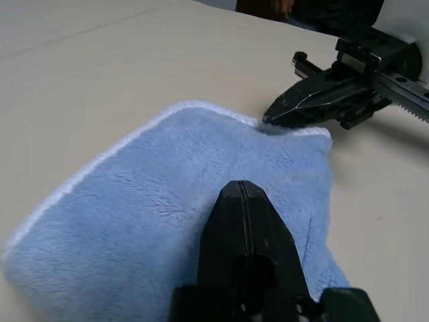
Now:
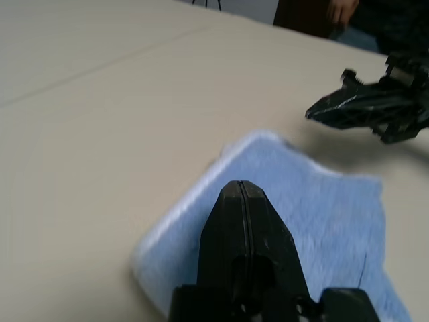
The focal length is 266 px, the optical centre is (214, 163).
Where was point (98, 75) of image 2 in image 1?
[25, 58]
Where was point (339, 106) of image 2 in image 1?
moved
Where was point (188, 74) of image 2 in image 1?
[132, 55]
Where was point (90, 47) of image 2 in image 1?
[19, 30]
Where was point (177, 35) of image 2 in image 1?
[123, 18]
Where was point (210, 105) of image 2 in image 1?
[154, 86]
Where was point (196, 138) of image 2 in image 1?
[134, 120]
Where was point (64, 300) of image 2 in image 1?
out of view
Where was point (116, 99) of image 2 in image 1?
[44, 83]
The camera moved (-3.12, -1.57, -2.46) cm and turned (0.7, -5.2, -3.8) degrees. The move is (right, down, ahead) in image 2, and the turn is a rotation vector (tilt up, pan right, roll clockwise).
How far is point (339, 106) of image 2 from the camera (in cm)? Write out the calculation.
Match in image 1: it moved, so can't triangulate
Estimated depth ≈ 21.0 cm
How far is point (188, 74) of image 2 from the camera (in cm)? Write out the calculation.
Match in image 1: (132, 55)
Lens distortion: small
With the camera's turn undone = (132, 55) rotated by (-0.7, 5.2, 3.8) degrees = (165, 57)
Disparity in x = 165 − 188 = -23 px
Pixels from centre = 165 − 214 = -49 px
Depth = (focal length × move right − pixels from centre × move ahead) / disparity = (266 × (-3.12) − (-49) × (-2.46)) / (-23) = (-829.92 − 120.54) / (-23) = -950.46 / (-23) = 41.3 cm
